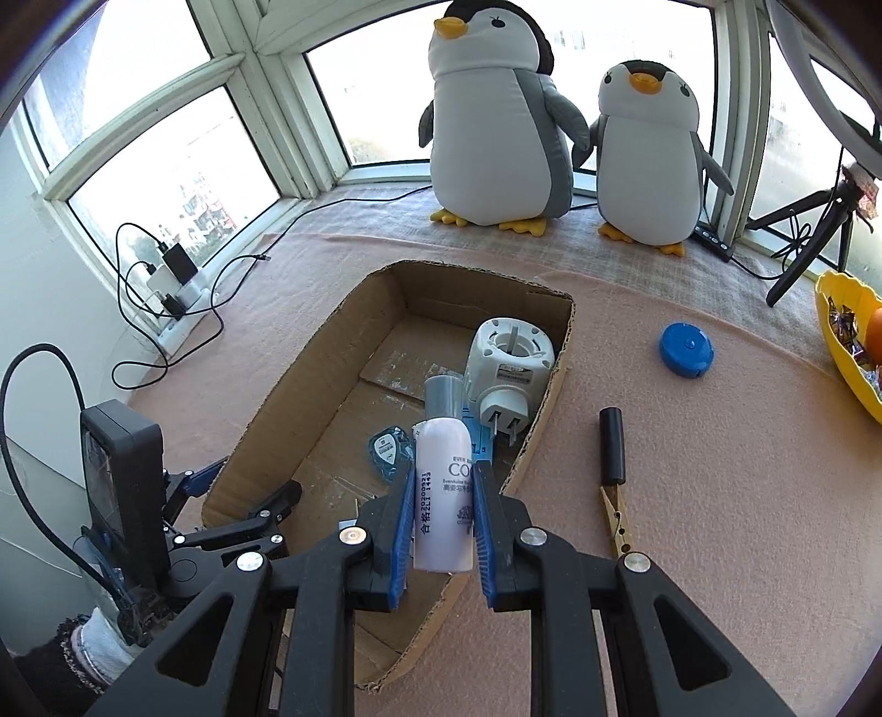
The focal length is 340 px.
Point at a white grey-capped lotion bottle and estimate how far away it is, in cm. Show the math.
Pixel: (444, 496)
Endpoints: (416, 473), (470, 474)
Size in pixels = √((470 − 416)² + (474 − 473)²) = 54 px
Actual size ≈ 1.8 cm
Distance from the camera = focal length × actual size ÷ size in pixels = 340 × 1.8 ÷ 54 = 11.3 cm
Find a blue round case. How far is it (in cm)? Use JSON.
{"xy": [687, 350], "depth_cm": 21.9}
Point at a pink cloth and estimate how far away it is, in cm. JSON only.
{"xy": [716, 496], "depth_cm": 16.8}
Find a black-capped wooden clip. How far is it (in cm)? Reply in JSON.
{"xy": [614, 463], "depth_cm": 19.0}
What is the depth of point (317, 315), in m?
0.356
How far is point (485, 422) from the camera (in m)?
0.201
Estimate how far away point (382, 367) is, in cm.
28.3
